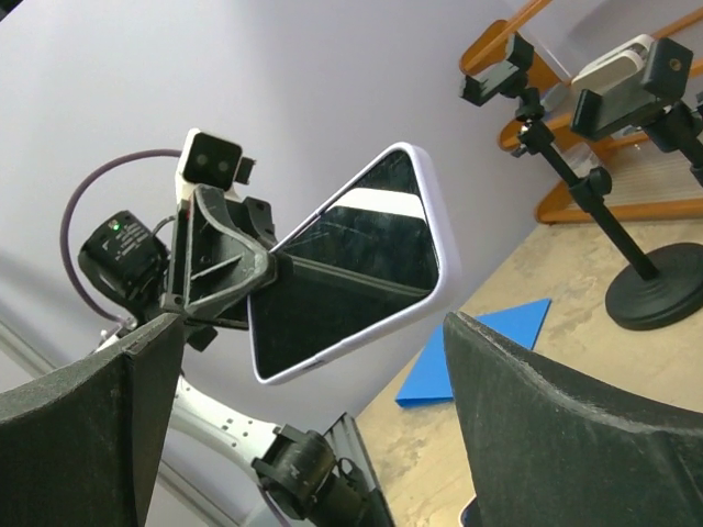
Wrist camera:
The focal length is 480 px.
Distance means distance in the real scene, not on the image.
1. Please determine how far apart pixel (316,463) and pixel (426,87) are. Tell me briefly.
The Euclidean distance from pixel (316,463) to pixel (426,87) measures 62.9 cm.
2. Tell me the distance from the viewpoint to pixel (281,131). Use a full sentence.
In this image, the depth of pixel (281,131) is roughly 80.8 cm.
3. What is the distance between pixel (281,131) and pixel (491,506), measured point to point? Tell me briefly.
The straight-line distance between pixel (281,131) and pixel (491,506) is 76.7 cm.
